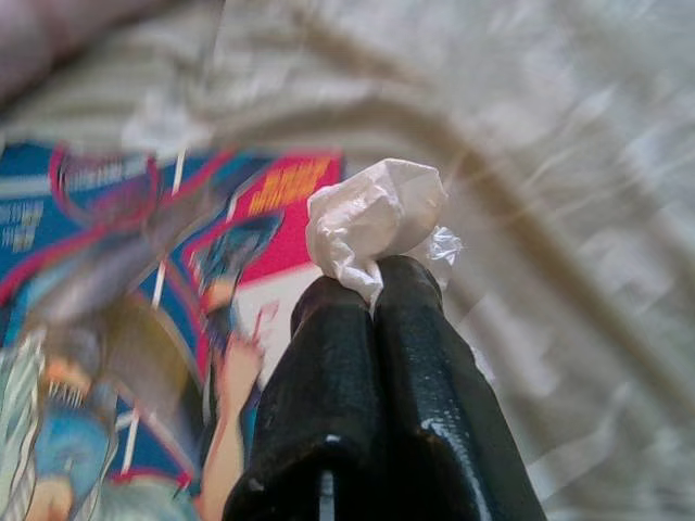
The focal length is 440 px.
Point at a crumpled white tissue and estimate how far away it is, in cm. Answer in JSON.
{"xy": [374, 216], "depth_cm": 8.7}
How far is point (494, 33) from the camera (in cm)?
24.4
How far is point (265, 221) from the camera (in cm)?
18.3
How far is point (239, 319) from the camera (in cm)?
16.6
